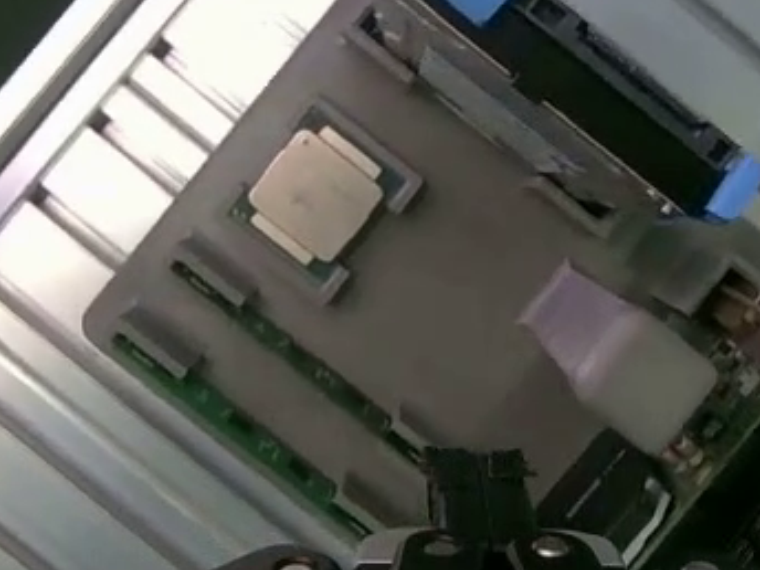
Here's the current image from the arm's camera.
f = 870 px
Reading the objects left to right like words in a sentence, does the hard drive come before or after the ram?
[A] before [B] after
[B] after
If the image were flipped horizontally, which would be further left, the hard drive or the ram?
[A] the hard drive [B] the ram
[A] the hard drive
Under the convention that brightness falls off with distance from the lens in a depth image, which object shows up more brightly, the hard drive or the square silver processor?
[A] the square silver processor [B] the hard drive
[B] the hard drive
With depth measured from the camera, does `depth(the hard drive) < depth(the square silver processor)` hold?
[A] no [B] yes
[B] yes
